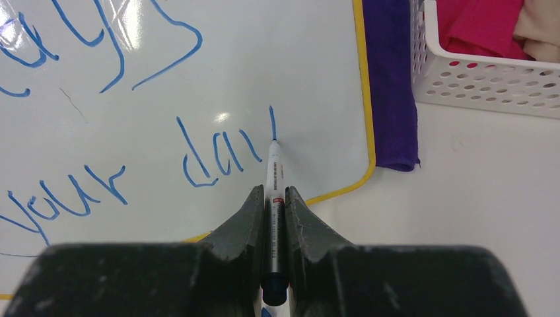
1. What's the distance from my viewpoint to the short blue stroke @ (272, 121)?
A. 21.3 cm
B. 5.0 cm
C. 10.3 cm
A
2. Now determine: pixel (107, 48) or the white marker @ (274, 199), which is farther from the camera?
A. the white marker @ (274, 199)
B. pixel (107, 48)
B
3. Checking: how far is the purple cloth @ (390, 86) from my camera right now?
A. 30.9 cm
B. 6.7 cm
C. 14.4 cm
A
